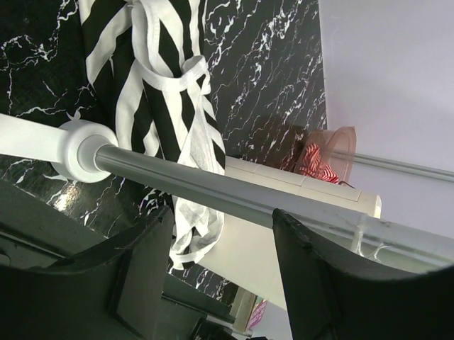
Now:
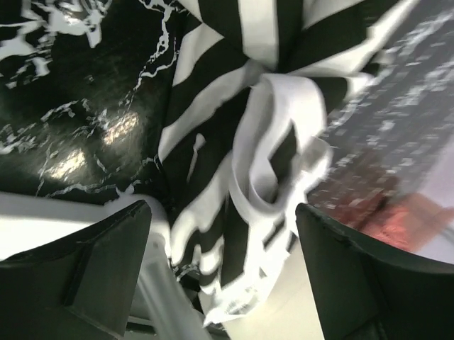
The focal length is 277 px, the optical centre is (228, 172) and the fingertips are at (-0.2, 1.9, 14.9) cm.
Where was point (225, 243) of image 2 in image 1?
[156, 124]
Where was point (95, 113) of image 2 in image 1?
[35, 46]
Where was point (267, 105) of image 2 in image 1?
[144, 19]
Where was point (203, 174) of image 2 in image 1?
[121, 71]
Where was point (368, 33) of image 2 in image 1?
out of view
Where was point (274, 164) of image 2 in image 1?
[164, 57]
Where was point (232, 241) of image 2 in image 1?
[158, 115]
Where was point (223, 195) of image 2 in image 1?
[140, 86]
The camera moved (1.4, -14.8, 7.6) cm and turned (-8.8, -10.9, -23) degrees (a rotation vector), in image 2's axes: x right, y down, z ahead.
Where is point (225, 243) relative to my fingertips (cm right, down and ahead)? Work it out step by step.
Match in image 1: (156, 124)
Lens distortion: small
Corrected for the turn = (156, 124) rotated by (8.8, 10.9, 23) degrees = (240, 67)
Parallax in y = 67 − 243 = -176 px
Pixels from centre = 67 − 172 = -105 px
Depth = (focal length × move down − pixels from centre × move ahead) / parallax = (277 × (-14.8) − (-105) × 7.6) / (-176) = (-4099.6 − (-798)) / (-176) = -3301.6 / (-176) = 18.8 cm
Right of the camera = (x − centre x) × depth / focal length = (225 − 228) × 18.8 / 277 = -0.2 cm
Down from the camera = (y − centre y) × depth / focal length = (243 − 172) × 18.8 / 277 = 4.8 cm
From the fingertips = (right, down, depth) − fingertips = (-0.2, 4.8, 18.8) − (-0.2, 1.9, 14.9) = (0.0, 2.9, 3.9) cm
Would the fingertips close on that exact spot? no
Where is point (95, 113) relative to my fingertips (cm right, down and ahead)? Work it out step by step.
Match in image 1: (35, 46)
Lens distortion: small
Corrected for the turn = (35, 46) rotated by (8.8, 10.9, 23) degrees = (159, -52)
Parallax in y = -52 − 113 = -165 px
Pixels from centre = -52 − 172 = -224 px
Depth = (focal length × move down − pixels from centre × move ahead) / parallax = (277 × (-14.8) − (-224) × 7.6) / (-165) = (-4099.6 − (-1702.4)) / (-165) = -2397.2 / (-165) = 14.5 cm
Right of the camera = (x − centre x) × depth / focal length = (95 − 228) × 14.5 / 277 = -7.0 cm
Down from the camera = (y − centre y) × depth / focal length = (113 − 172) × 14.5 / 277 = -3.1 cm
From the fingertips = (right, down, depth) − fingertips = (-7.0, -3.1, 14.5) − (-0.2, 1.9, 14.9) = (-6.8, -5.0, -0.4) cm
Would the fingertips close on that exact spot? no
